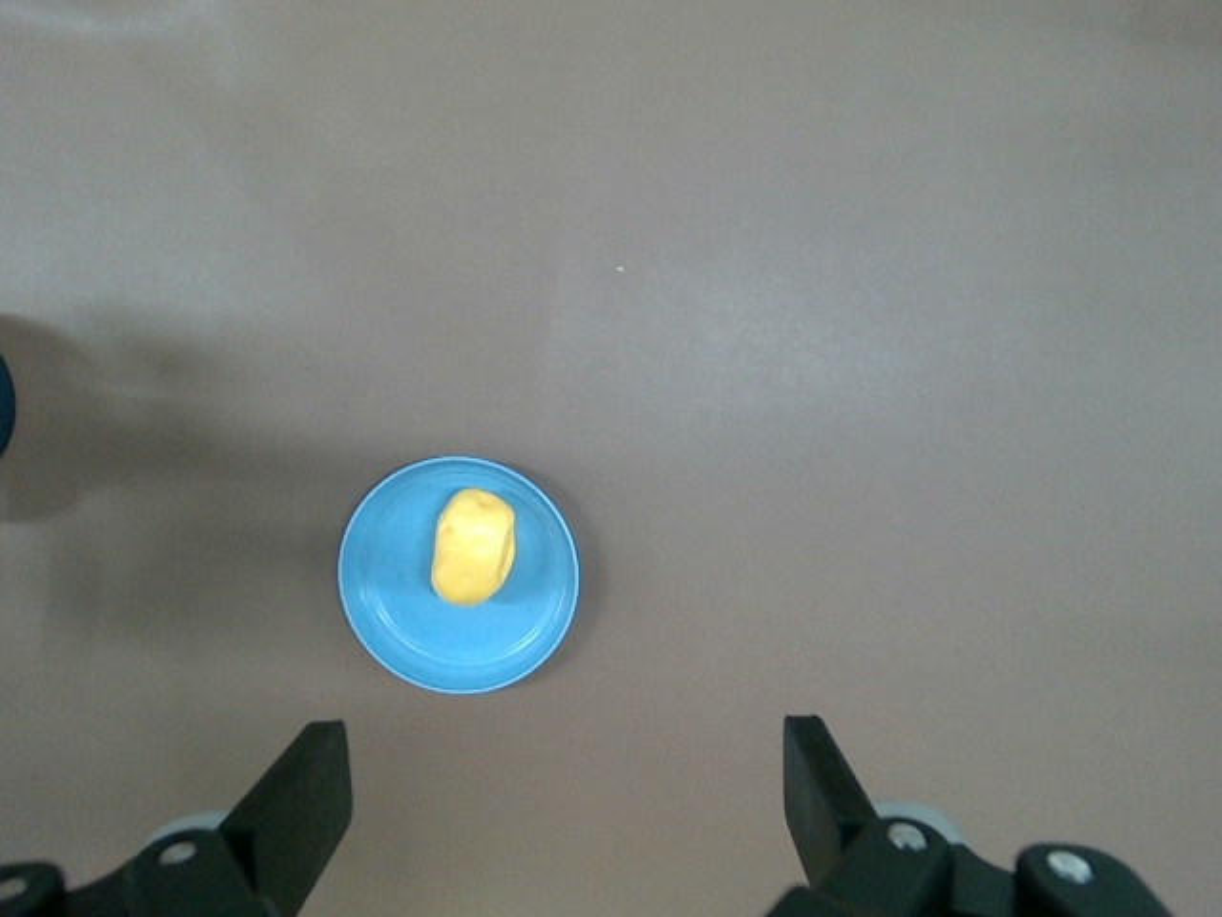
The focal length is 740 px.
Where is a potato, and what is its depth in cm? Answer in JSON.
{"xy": [472, 549], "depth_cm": 56.4}
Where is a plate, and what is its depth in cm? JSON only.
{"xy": [411, 629], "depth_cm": 62.3}
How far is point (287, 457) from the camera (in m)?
0.620
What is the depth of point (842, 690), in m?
0.627
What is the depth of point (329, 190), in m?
0.597
